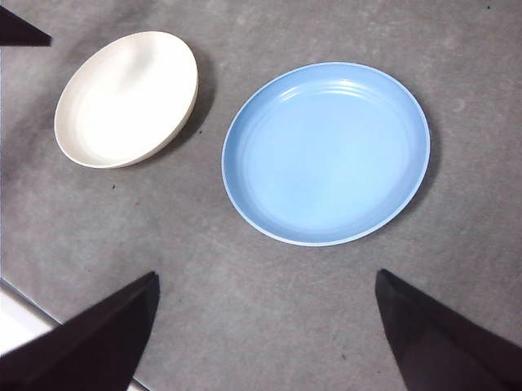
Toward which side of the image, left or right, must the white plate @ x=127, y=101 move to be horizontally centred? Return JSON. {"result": "right"}
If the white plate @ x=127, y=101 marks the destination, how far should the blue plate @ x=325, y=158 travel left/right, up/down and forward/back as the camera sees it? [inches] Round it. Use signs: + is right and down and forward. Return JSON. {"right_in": -9, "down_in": -3, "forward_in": 4}
